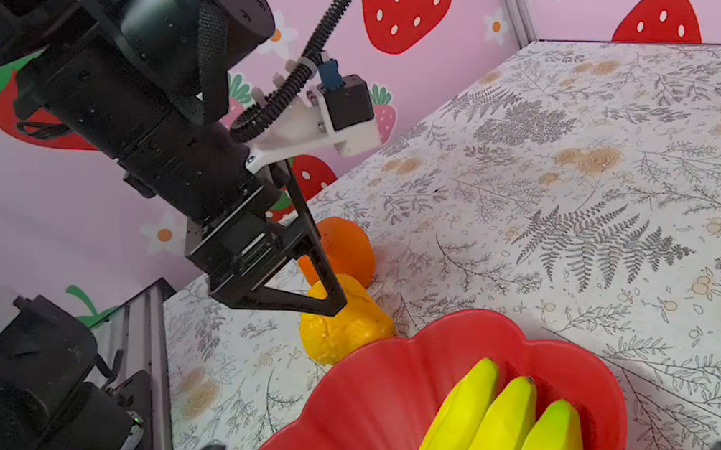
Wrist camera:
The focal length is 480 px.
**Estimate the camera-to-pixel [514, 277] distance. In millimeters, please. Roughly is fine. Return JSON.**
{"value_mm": 405}

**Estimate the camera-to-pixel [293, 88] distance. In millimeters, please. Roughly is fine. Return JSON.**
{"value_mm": 301}

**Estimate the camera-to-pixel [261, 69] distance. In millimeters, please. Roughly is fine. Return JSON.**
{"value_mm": 746}

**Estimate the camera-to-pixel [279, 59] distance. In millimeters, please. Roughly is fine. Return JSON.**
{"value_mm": 751}

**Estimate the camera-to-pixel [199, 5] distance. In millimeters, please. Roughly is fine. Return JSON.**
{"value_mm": 249}

